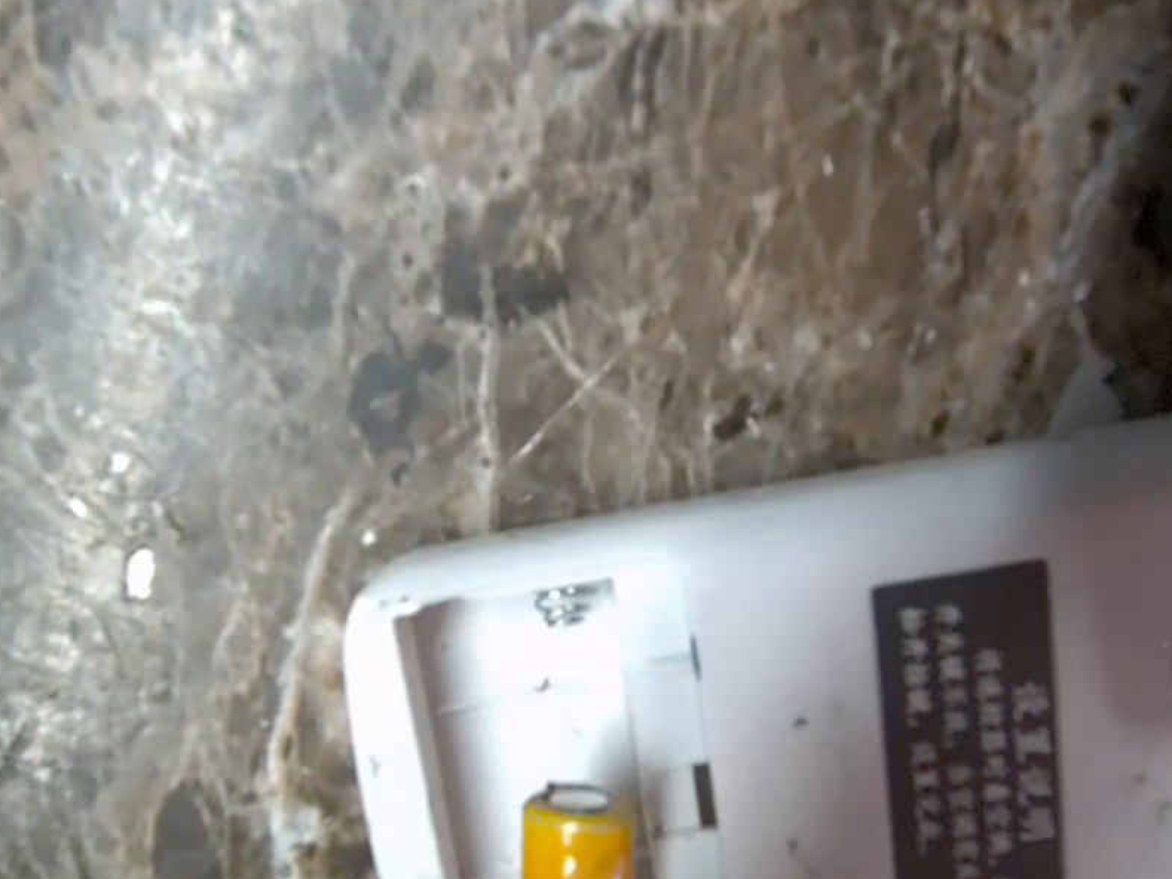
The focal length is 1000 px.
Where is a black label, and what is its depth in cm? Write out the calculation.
Location: (963, 631)
Opposite edges: (887, 765), (1054, 751)
Size in the image = sqrt((1054 - 887)^2 + (765 - 751)^2) = 168 px
True size ≈ 1.7 cm
Distance from the camera = focal length * true size / size in the image = 1000 * 1.7 / 168 = 10.1 cm
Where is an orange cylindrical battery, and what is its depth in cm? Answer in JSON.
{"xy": [577, 823], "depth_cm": 8.7}
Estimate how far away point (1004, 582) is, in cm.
9.5
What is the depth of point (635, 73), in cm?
10.3
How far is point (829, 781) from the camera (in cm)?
9.9
